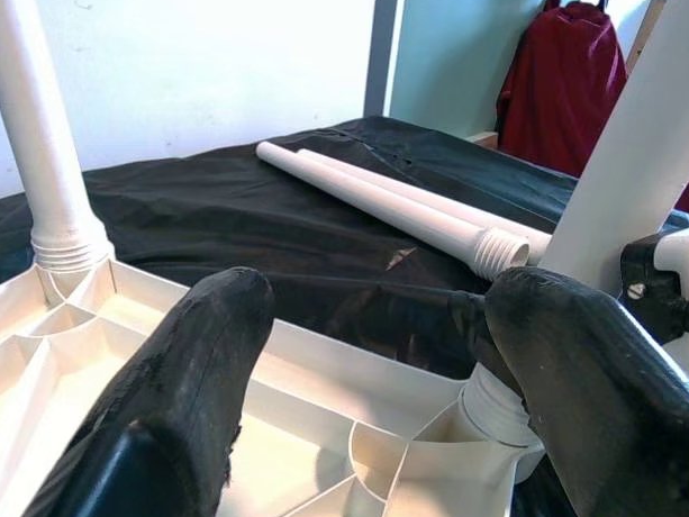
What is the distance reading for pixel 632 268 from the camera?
18.5cm

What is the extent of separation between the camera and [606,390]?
65mm

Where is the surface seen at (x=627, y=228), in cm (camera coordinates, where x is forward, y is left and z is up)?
(18.6, -11.6, 1.2)

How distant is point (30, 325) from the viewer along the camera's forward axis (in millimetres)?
310

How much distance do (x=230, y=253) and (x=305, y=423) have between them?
247 mm

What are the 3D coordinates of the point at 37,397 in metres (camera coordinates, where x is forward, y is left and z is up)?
(0.254, 0.173, -0.078)

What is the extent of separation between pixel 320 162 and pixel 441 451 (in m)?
0.44

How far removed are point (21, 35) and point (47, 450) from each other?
0.727ft

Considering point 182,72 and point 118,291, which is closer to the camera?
point 118,291

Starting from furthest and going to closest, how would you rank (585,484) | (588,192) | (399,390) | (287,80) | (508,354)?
(287,80) > (399,390) > (588,192) > (508,354) > (585,484)

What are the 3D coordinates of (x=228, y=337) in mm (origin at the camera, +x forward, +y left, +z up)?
(76, 19, -13)

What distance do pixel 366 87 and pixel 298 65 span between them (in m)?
0.18

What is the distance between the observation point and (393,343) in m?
0.34

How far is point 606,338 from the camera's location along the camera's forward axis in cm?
6.8

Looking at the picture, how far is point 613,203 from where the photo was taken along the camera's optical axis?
18.5 cm

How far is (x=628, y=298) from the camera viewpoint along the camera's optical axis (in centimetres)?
18.3

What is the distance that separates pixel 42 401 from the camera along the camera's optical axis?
0.834 feet

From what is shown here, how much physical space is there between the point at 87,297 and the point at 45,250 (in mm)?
41

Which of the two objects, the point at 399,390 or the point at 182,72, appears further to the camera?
the point at 182,72

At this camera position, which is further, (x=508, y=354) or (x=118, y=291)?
(x=118, y=291)

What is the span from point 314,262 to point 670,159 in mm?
320

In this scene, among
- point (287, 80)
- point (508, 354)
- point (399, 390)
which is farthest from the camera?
point (287, 80)

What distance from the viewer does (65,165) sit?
0.945 ft
